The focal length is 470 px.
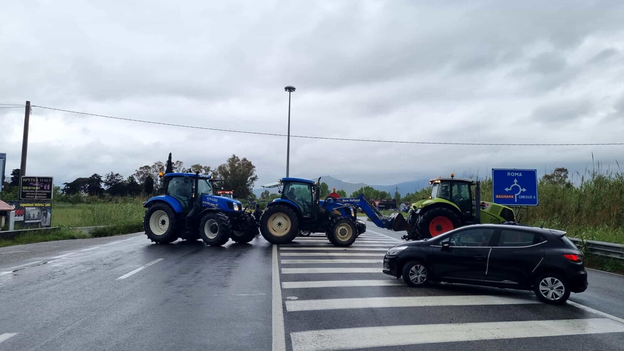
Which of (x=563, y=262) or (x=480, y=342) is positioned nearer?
(x=480, y=342)

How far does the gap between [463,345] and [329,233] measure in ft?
39.0

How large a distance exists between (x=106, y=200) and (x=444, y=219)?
1129 inches

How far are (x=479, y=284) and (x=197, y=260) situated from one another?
25.4 feet

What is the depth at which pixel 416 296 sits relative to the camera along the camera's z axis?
8781 millimetres

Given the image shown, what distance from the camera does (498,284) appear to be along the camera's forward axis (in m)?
8.95

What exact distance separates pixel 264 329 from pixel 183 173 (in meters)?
13.2

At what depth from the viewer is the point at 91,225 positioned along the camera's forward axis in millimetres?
28828

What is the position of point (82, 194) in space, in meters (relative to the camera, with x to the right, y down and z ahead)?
(-28.97, 2.37, 59.22)

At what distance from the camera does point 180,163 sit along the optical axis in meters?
71.2

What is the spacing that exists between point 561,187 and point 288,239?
50.0 feet

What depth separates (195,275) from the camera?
10641 millimetres

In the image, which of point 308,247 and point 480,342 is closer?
point 480,342

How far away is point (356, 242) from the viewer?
795 inches

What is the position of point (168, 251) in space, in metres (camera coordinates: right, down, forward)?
(-4.76, 2.51, 15.51)

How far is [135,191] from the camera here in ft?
227

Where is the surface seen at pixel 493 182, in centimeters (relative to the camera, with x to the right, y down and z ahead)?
(759, 28, 1956)

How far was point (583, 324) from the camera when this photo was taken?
7012 mm

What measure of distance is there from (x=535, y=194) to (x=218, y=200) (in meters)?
12.9

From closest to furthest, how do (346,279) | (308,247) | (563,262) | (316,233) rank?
1. (563,262)
2. (346,279)
3. (308,247)
4. (316,233)

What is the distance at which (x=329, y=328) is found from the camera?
6504 millimetres

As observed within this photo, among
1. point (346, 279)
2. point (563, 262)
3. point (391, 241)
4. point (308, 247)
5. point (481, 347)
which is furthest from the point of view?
point (391, 241)

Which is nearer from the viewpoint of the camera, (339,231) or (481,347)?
(481,347)
